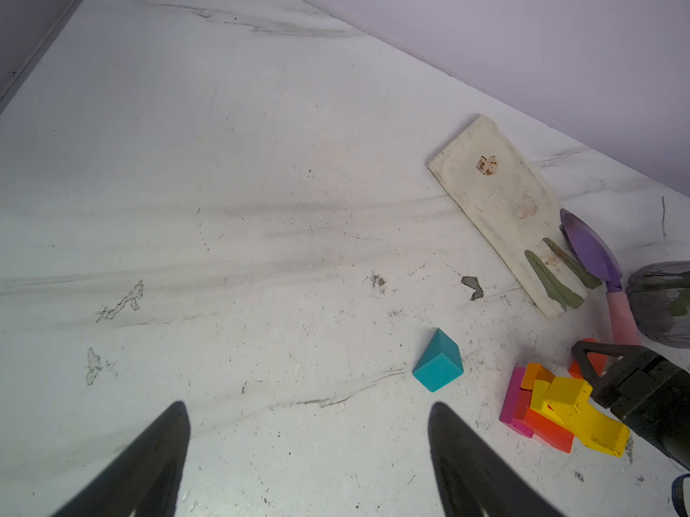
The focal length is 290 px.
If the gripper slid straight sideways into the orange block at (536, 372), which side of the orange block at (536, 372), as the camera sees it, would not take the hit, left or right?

Right

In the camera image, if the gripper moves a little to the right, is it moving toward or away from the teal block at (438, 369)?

Toward

